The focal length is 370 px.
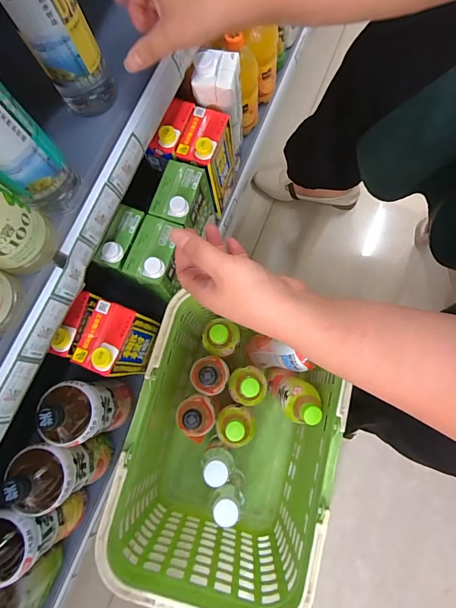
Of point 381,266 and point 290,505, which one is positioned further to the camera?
point 381,266

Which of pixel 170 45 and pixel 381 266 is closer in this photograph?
pixel 170 45

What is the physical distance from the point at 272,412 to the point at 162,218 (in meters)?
0.472

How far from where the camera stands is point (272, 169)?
84.4 cm

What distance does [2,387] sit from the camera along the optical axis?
0.357 m

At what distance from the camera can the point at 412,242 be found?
2.732 ft

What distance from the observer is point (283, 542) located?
63.2 centimetres

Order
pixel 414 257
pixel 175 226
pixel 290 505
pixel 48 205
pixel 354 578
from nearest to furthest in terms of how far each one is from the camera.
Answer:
pixel 48 205 < pixel 175 226 < pixel 290 505 < pixel 354 578 < pixel 414 257

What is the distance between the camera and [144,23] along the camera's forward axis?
35.8 cm

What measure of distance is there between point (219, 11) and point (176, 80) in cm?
15.0

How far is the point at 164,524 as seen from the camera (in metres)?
0.670

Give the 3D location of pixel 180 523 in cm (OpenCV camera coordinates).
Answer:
(-8.3, 38.9, 68.6)

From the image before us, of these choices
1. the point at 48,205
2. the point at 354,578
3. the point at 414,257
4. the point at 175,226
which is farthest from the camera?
the point at 414,257

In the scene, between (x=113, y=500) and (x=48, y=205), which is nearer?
(x=48, y=205)

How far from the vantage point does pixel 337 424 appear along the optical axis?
1.749ft

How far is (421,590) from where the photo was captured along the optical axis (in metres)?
0.711

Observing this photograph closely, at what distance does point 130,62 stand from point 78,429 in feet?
1.521

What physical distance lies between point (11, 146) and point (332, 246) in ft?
2.397

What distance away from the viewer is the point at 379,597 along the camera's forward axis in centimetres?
71.0

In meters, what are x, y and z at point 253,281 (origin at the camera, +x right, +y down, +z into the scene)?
(0.020, -0.018, 0.286)

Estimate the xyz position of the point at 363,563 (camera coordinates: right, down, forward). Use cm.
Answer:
(26.2, 49.8, 73.1)

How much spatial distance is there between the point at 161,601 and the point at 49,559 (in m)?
0.197

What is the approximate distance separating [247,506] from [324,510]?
26.1 centimetres
